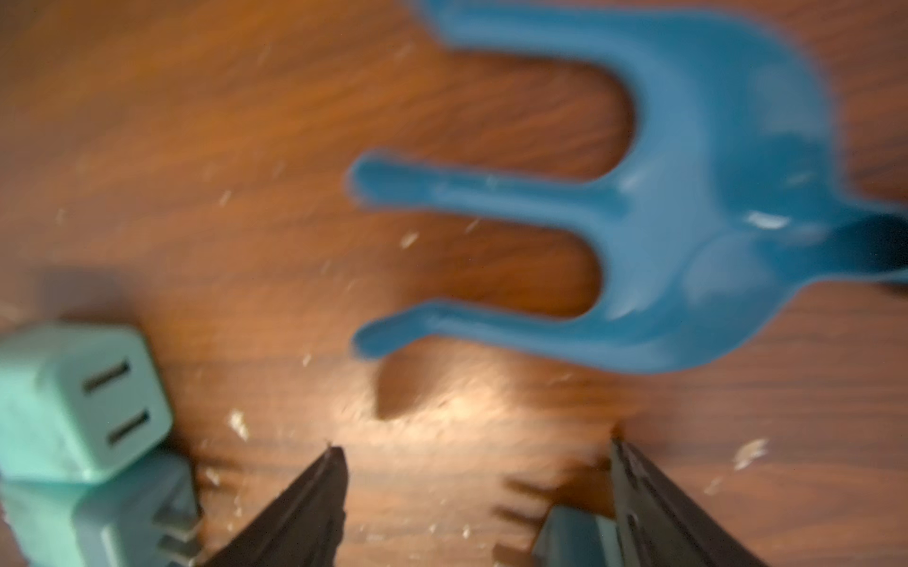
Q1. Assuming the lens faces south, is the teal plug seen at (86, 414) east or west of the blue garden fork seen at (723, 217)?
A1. east

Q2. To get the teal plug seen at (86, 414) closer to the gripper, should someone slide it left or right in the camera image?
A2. right

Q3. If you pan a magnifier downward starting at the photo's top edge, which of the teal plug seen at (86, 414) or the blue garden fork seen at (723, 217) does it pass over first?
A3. the blue garden fork

